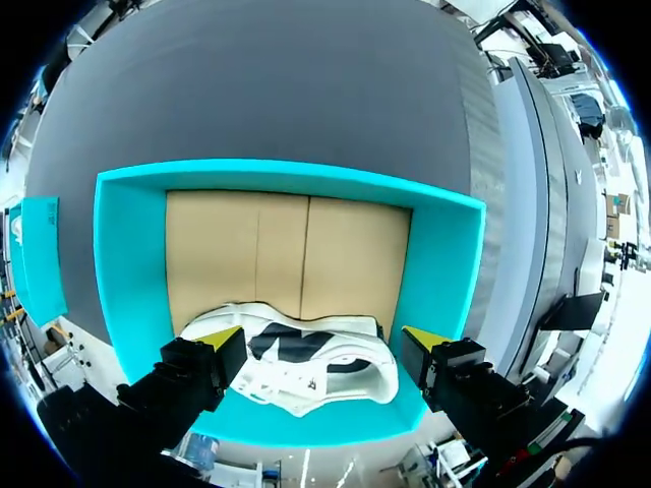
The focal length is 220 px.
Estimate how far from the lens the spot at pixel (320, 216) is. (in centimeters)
27.4 cm
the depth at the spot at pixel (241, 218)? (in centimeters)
26.2 cm
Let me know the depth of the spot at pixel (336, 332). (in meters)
0.253 m
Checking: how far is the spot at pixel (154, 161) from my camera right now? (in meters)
0.232 m
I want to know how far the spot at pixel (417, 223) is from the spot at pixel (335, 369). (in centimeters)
22.8 cm
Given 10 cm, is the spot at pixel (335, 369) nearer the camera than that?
nope
